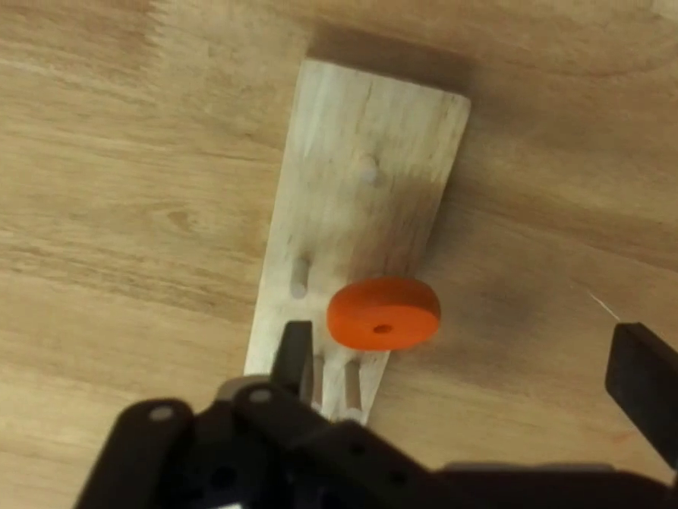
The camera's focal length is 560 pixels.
the orange disk at [385, 308] real width:
0.036 metres
